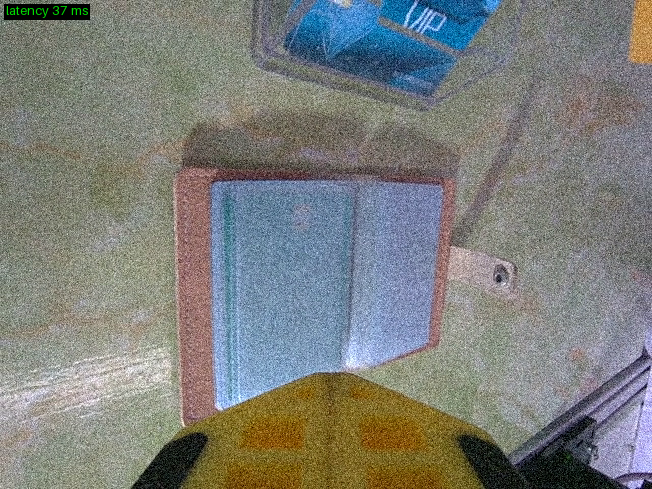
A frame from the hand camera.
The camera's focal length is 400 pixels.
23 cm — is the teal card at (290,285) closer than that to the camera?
Yes.

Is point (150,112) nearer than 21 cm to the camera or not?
Yes.

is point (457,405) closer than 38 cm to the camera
Yes.

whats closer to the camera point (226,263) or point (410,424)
Point (410,424).

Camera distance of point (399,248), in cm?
About 20.9 cm.

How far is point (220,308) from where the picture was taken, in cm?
About 15.8 cm.

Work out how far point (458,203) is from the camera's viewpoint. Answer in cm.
About 25.1 cm.

